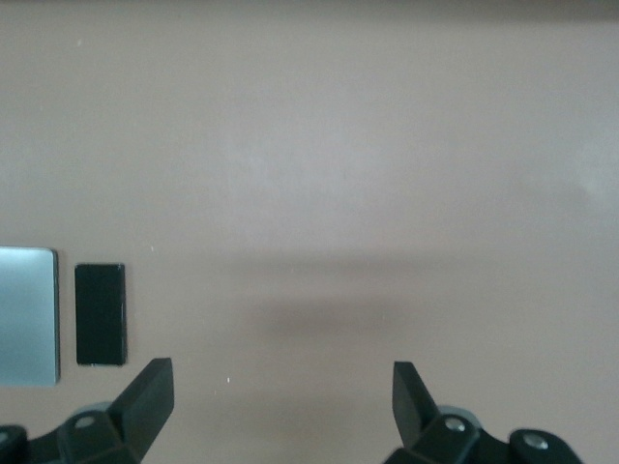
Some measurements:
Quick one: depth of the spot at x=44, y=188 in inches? 21.7 inches
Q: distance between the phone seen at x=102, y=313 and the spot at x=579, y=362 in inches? 29.0 inches
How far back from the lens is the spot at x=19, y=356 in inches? 22.1 inches
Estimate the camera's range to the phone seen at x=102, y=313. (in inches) 22.0 inches
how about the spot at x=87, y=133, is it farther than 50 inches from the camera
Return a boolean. false
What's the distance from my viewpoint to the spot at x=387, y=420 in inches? 22.9 inches
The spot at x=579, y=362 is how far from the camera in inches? 22.7 inches
